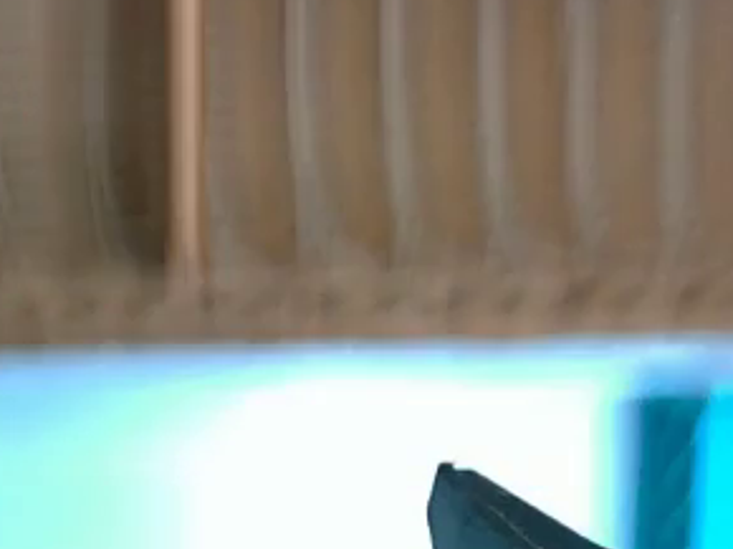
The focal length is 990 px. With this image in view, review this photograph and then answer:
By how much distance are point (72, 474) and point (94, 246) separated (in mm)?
64

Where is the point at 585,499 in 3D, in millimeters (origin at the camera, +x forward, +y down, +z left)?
(298, 66, -63)

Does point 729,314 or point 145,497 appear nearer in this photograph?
point 729,314

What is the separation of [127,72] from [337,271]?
0.082 meters

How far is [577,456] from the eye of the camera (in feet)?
0.970

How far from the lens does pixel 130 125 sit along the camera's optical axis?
0.822ft

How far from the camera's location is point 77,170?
249 mm

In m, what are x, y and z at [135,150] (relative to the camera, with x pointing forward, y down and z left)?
(0.251, -0.032, 0.059)

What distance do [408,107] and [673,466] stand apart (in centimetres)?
12.2

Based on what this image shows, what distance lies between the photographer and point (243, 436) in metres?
0.272

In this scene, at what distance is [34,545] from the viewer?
0.261 metres

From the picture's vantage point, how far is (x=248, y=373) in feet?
0.888

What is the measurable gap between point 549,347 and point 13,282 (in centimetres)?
15.5

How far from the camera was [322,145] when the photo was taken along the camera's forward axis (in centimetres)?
26.3

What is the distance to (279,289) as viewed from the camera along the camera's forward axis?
21.0cm

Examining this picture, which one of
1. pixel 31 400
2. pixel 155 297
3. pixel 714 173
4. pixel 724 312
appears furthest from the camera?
pixel 714 173

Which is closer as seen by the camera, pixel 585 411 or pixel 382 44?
pixel 382 44

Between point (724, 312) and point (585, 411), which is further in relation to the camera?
point (585, 411)

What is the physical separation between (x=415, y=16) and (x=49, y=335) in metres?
0.129

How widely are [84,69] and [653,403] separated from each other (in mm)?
181

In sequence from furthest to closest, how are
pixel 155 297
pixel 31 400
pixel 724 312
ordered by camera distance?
pixel 31 400 > pixel 724 312 > pixel 155 297

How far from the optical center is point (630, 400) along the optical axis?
0.976 ft

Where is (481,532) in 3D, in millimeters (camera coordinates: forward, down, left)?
(126, 33, -14)
